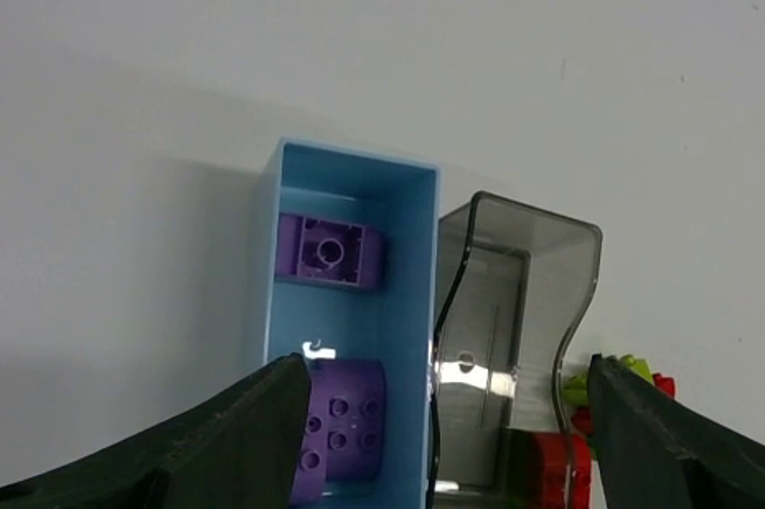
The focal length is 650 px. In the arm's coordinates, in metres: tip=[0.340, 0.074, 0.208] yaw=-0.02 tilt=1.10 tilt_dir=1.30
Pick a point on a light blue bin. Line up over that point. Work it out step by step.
Light blue bin: pixel (389, 195)
Spot straight below the gripper: (284, 390)
Gap right in the image ~ 0.044 m
Gap up in the image ~ 0.101 m
Image right, in the arm's axes = (cos(yaw), sin(yaw)) = (cos(-0.02), sin(-0.02)) = (1.000, -0.020)
Image up, in the arm's axes = (-sin(yaw), cos(yaw)) = (0.020, 1.000)
Move = gap right * image right + gap up * image up = 0.044 * (1.000, -0.020) + 0.101 * (0.020, 1.000) = (0.046, 0.100) m
Target = tip + move = (0.340, 0.074) + (0.046, 0.100) = (0.386, 0.174) m
Distance to move = sqrt(0.046**2 + 0.100**2) = 0.110 m
Lined up to begin with (within 0.02 m)? 0.110 >= 0.02, so no
